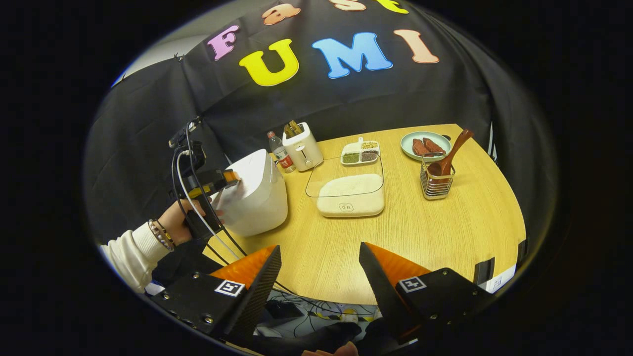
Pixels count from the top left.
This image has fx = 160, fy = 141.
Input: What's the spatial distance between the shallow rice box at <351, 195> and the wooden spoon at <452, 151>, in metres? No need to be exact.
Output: 0.26 metres
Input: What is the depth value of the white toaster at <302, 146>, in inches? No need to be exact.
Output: 22 inches
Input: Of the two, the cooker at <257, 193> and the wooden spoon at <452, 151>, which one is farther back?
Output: the cooker
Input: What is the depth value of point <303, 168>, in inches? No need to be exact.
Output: 25 inches
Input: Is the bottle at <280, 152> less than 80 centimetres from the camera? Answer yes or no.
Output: yes
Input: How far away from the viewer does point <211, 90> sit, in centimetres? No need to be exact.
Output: 67 centimetres
